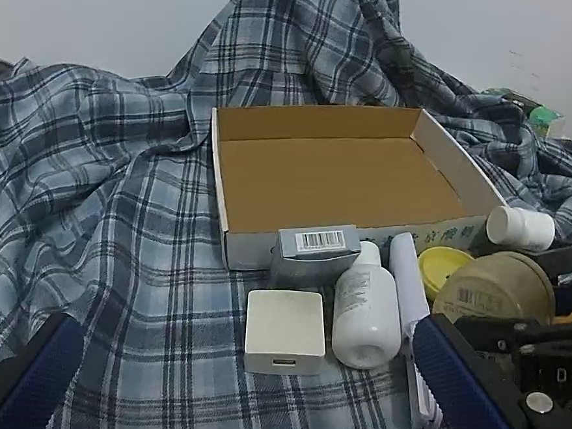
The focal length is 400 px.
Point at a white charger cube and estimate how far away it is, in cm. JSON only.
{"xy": [286, 331], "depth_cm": 21.6}
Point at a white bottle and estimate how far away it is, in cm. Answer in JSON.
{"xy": [364, 315], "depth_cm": 20.4}
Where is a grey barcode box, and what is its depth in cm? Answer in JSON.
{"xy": [315, 256], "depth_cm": 22.1}
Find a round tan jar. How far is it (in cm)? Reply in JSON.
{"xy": [497, 289], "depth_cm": 18.5}
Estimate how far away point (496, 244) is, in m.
0.264
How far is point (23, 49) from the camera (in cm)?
45.0
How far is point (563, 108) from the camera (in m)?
0.656
